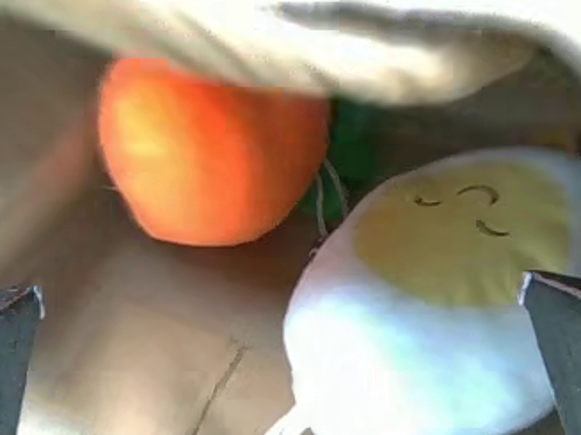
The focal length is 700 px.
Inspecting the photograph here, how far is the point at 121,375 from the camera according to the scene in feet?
0.568

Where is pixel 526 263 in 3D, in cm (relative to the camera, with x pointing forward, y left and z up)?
(14.4, -4.6, -0.9)

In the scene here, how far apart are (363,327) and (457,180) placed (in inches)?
1.73

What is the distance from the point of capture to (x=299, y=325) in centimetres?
15.1

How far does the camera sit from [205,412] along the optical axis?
16.6 centimetres

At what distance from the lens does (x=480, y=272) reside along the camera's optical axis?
144 mm

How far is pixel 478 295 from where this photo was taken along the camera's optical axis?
14.1 cm

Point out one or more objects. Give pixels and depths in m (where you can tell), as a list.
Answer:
- carrot (206, 148)
- egg (448, 302): 0.141 m

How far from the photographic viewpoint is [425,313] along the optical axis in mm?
141

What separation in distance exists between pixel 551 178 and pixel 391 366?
56 mm

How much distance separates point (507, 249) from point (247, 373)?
0.067 metres

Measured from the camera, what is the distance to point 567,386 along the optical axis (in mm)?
98

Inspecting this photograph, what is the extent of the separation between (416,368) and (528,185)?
0.050m

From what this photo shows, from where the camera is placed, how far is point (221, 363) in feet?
0.569

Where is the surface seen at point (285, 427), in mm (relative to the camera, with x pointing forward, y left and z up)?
(157, 1, -47)
